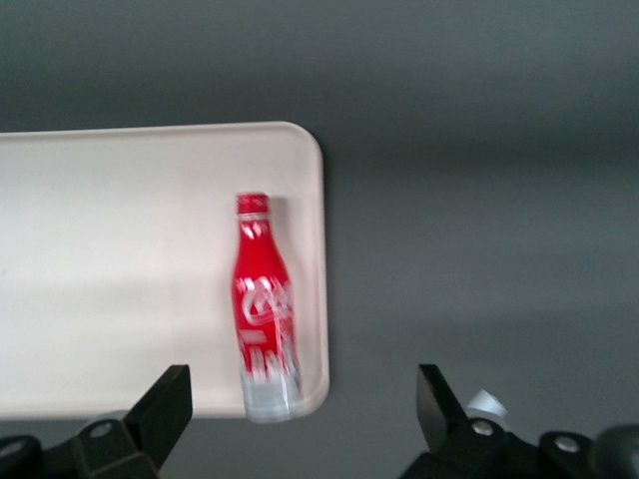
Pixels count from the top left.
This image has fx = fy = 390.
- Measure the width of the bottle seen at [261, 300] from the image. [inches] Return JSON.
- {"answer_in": 2.0}
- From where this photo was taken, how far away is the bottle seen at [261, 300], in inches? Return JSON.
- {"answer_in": 12.8}
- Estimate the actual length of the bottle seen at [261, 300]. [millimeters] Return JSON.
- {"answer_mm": 199}
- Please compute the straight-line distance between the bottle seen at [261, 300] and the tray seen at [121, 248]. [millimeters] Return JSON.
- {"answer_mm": 157}
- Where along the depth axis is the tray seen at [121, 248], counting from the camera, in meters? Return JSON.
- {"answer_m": 0.371}
